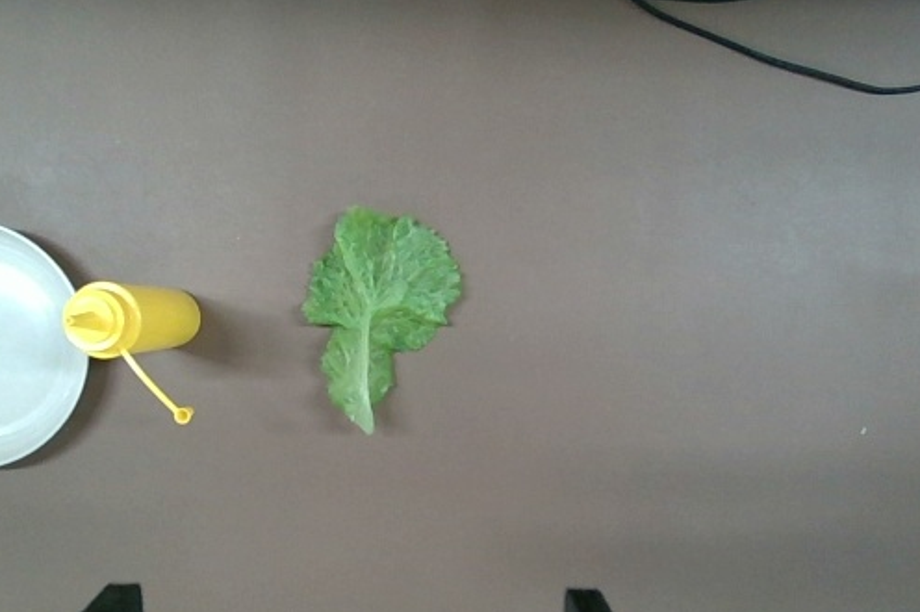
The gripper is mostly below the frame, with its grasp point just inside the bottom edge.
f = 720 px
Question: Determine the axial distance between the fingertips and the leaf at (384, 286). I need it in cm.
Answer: 40.9 centimeters

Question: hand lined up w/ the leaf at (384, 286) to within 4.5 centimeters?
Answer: no

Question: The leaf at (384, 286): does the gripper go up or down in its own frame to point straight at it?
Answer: up

